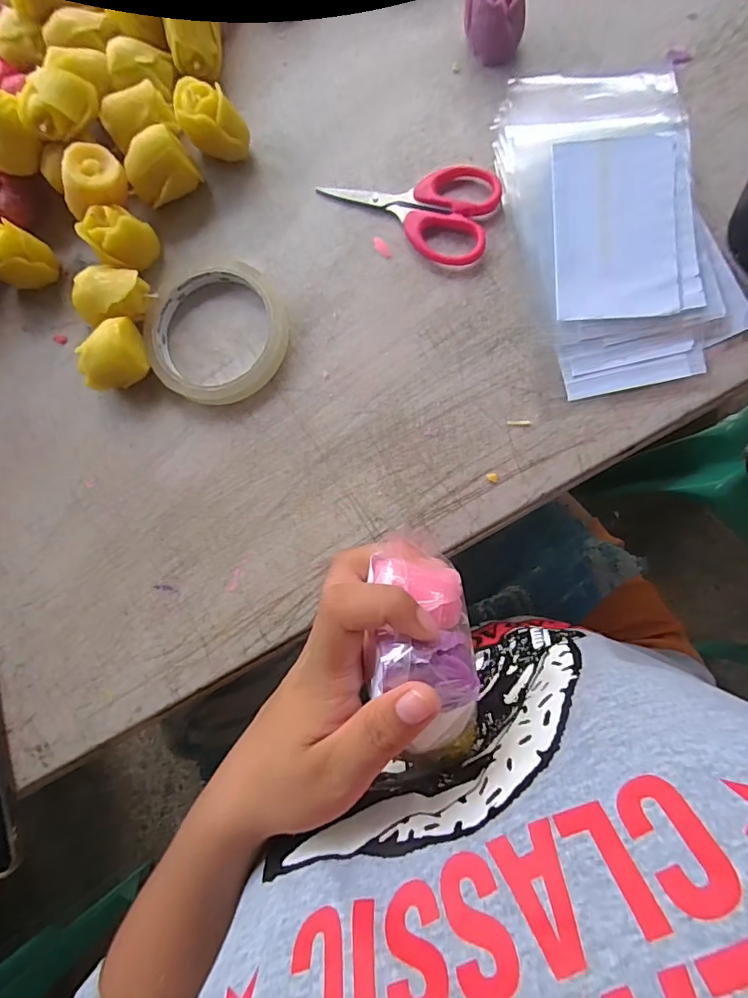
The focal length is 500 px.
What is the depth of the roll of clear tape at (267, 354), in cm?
32.6
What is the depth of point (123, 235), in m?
0.31
